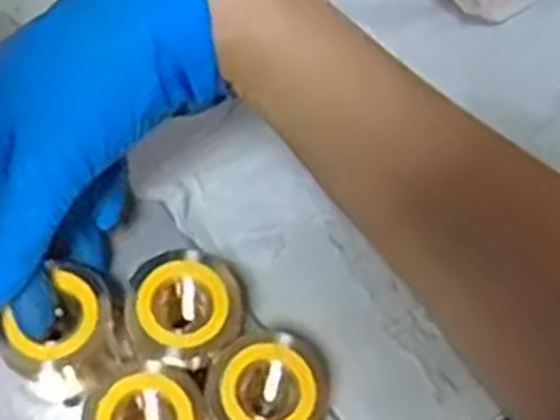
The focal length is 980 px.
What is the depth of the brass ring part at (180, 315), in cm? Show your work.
Opposite edges: (126, 308), (248, 308)
Actual size ≈ 4.4 cm
Size in the image = 248 - 126 = 122 px
Depth = focal length * actual size / size in the image = 980 * 4.4 / 122 = 35.3 cm
